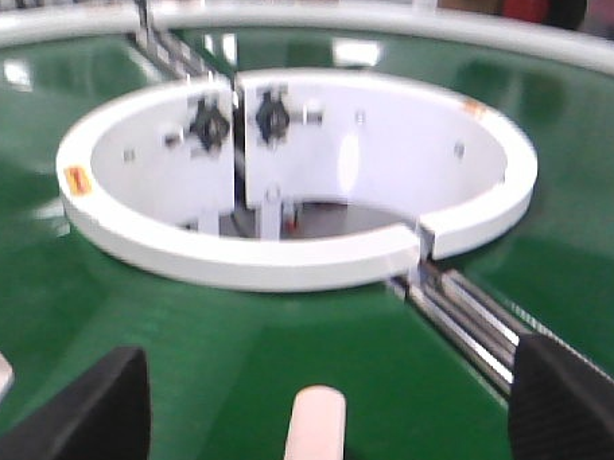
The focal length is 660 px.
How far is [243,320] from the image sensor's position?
2.110ft

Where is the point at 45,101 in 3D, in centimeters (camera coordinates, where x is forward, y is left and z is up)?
(111.5, 43.0, 21.2)

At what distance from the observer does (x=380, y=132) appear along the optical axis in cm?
115.4

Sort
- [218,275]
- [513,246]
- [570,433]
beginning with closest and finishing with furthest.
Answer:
[570,433] < [218,275] < [513,246]

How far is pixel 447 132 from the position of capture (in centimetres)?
107.6

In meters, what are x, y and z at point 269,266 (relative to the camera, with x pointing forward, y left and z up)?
(0.663, 0.036, -0.037)

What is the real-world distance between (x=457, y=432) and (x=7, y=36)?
120.9cm

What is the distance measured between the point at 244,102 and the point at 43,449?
107.2 cm

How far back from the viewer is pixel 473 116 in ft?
3.376

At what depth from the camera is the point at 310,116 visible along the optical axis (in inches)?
45.79

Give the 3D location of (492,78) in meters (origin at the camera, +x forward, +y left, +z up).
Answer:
(1.326, -0.372, 0.304)

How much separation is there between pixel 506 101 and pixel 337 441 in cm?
92.3

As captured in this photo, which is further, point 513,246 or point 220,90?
point 220,90

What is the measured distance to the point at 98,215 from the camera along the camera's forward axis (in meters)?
0.728

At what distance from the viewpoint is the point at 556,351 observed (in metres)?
0.112

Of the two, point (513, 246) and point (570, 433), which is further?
point (513, 246)

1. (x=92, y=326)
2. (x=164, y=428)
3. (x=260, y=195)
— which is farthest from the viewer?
(x=260, y=195)

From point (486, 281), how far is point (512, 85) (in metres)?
0.692

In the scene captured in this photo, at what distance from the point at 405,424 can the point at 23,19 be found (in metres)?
1.216

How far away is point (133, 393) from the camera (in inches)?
4.39

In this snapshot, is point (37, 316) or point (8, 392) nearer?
point (8, 392)

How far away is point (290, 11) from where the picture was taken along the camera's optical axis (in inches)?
63.87

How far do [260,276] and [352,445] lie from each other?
0.687ft
